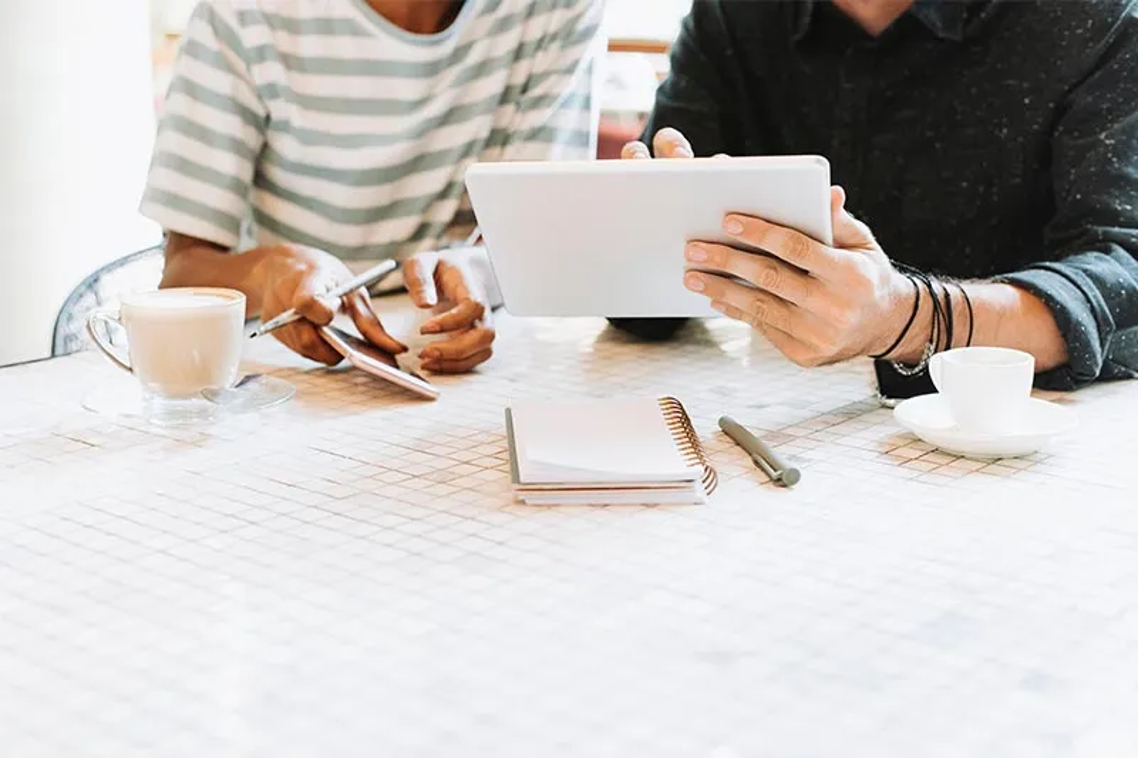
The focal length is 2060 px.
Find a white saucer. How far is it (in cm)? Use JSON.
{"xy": [983, 444], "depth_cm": 126.0}
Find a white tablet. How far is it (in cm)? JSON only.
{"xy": [629, 225], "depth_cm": 133.8}
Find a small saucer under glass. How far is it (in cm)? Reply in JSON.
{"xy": [187, 408], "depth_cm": 138.1}
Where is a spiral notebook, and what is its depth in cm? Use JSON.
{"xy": [606, 454], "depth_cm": 123.3}
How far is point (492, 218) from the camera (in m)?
1.36
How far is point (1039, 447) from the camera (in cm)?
126.6
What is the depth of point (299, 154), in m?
1.80
